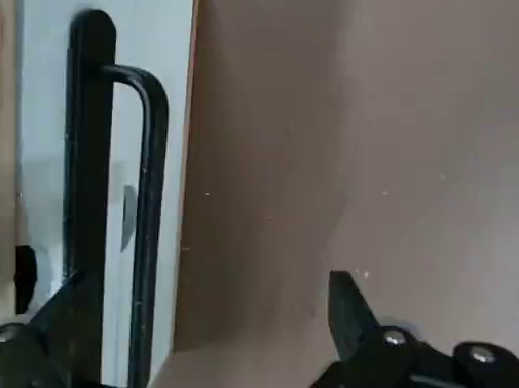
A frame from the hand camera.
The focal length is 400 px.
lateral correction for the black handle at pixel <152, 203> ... left
